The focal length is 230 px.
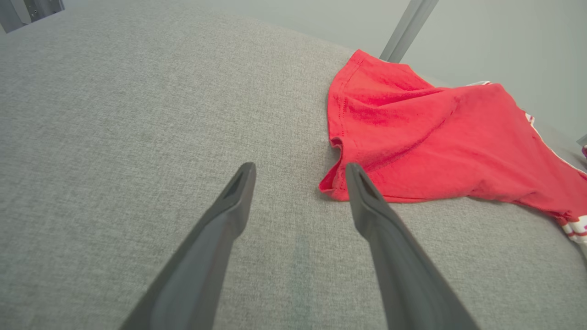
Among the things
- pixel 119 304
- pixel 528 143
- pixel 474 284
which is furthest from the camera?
pixel 528 143

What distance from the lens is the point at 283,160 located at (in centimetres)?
17.4

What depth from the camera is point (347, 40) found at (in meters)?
0.683

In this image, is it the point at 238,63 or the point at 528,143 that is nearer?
the point at 238,63

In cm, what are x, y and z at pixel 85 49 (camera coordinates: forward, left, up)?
(20.2, 20.0, 10.0)

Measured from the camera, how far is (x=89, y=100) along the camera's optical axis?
0.162 meters

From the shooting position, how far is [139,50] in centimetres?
21.8

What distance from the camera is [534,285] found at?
0.171 m

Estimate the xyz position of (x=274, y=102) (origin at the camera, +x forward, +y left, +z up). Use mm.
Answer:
(215, 21, 51)

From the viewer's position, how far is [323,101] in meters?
0.239

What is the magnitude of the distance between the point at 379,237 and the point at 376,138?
143 millimetres

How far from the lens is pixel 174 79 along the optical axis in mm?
199

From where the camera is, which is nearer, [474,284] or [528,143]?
[474,284]

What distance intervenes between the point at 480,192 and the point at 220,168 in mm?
228

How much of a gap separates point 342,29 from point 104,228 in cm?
72.4

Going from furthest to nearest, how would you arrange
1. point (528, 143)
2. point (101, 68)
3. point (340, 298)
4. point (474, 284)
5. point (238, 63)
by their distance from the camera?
point (528, 143) > point (238, 63) > point (101, 68) > point (474, 284) > point (340, 298)

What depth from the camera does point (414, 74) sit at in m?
0.312

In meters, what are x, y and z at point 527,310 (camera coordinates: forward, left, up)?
(0.158, -0.177, -0.120)

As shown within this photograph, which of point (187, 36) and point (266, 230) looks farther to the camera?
point (187, 36)

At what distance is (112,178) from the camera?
131mm

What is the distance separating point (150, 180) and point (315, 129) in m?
0.135

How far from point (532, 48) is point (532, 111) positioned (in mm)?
286

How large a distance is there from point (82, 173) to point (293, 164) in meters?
0.135
